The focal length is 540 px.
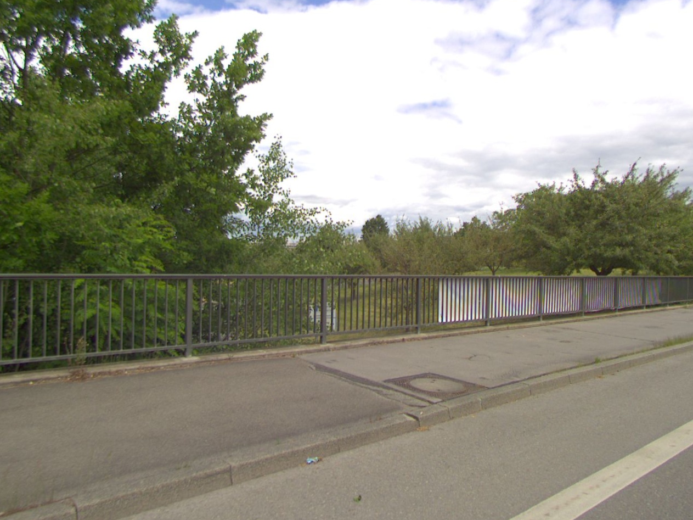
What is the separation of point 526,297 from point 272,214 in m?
5.93

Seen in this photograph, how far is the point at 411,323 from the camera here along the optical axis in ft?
30.9

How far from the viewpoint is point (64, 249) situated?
330 inches

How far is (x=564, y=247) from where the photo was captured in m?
25.0

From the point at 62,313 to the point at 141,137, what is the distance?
2.87 metres

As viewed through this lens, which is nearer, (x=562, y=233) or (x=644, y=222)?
(x=644, y=222)

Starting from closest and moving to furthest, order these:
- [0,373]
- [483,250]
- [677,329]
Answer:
[0,373] < [677,329] < [483,250]

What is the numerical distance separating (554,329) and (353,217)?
4.60 meters

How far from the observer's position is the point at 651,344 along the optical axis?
9.48m

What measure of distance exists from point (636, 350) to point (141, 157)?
8.63 meters

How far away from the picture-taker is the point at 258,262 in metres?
11.0

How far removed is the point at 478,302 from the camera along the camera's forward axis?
434 inches

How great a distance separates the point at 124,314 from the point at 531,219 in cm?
2548

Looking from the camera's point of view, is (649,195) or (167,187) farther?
(649,195)

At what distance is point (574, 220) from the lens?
26.5 meters

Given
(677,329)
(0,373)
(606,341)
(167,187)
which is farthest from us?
(677,329)

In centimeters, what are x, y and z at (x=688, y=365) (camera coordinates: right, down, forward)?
(516, 155, 843)

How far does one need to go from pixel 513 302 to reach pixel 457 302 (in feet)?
7.02

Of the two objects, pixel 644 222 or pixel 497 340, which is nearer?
pixel 497 340

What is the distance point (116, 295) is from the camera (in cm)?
683

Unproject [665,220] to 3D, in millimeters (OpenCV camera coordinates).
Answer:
(15097, -1790, 26435)

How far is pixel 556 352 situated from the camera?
28.2ft

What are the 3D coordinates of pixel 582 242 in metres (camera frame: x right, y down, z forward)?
(10.58, -0.76, 24.92)
